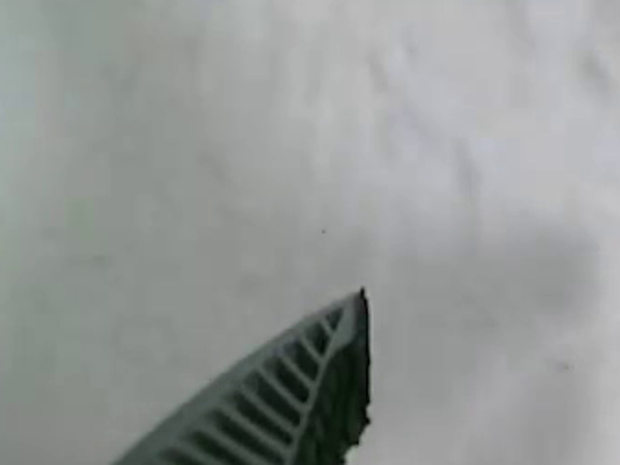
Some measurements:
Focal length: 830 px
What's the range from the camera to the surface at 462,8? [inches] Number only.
5.8
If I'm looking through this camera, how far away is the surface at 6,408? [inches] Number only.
7.0
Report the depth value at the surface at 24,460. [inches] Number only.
7.0
